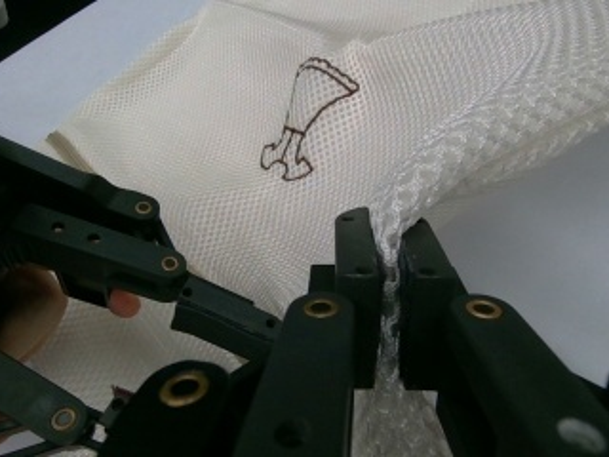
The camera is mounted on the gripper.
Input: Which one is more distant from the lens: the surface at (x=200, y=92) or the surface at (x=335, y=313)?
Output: The surface at (x=200, y=92)
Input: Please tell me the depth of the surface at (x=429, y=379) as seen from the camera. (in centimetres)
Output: 8.1 cm
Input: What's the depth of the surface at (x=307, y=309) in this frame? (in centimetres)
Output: 7.4 cm
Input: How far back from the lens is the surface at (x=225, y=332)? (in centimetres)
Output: 14.1 cm
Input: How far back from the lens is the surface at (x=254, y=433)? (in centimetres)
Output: 4.9 cm
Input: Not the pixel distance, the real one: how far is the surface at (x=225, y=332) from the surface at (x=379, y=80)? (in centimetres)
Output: 18.5 cm
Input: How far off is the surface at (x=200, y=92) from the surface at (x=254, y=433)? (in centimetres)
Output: 31.5 cm
